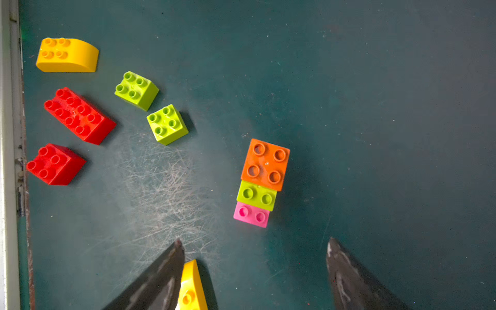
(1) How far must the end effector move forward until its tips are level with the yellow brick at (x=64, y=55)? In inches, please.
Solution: 7.2in
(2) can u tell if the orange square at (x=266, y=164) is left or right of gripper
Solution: right
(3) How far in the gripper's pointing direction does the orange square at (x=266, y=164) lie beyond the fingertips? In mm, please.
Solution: 56mm
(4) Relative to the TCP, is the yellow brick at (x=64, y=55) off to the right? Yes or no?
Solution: no
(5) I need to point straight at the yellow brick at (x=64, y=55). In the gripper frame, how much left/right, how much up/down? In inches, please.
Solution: left by 9.3in and up by 3.6in
